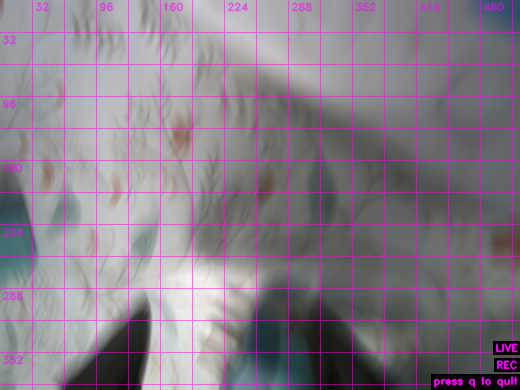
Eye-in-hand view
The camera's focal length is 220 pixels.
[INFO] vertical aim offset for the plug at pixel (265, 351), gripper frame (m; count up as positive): -0.008
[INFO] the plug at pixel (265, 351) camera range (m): 0.089
